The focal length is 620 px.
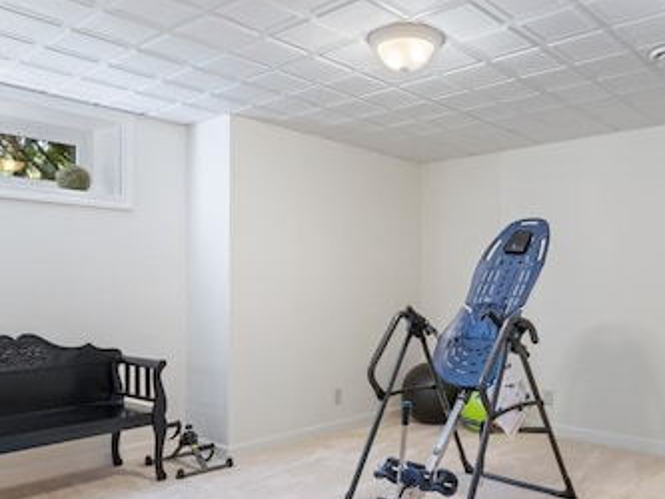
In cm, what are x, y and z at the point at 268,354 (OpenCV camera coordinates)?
(-46, 78, 454)

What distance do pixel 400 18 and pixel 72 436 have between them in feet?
8.83

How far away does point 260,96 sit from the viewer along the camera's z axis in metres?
3.94

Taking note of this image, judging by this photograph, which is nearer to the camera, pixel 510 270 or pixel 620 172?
pixel 510 270

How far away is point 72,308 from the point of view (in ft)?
13.5

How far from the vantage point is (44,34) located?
10.1ft

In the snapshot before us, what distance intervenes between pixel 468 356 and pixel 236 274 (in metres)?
1.83

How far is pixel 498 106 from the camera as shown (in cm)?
396

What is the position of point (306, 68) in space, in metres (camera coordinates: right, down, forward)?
(-0.13, -0.96, 3.42)

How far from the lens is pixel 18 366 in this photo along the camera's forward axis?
3679mm

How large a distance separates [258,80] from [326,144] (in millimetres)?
1437

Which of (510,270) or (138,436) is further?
(138,436)

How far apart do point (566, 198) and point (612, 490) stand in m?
2.29

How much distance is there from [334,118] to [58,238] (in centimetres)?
196

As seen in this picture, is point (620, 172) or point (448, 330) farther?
point (620, 172)

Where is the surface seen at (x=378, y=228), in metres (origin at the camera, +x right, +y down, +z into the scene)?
(0.42, -0.17, 5.41)

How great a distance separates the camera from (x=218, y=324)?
439cm

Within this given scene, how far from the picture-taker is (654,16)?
8.58ft

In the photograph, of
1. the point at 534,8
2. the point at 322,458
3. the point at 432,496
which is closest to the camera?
the point at 534,8

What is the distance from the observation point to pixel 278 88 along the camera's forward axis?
3766mm

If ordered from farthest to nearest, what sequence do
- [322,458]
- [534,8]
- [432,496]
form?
[322,458], [432,496], [534,8]

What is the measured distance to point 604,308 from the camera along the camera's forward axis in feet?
14.8

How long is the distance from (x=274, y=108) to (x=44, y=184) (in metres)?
1.55
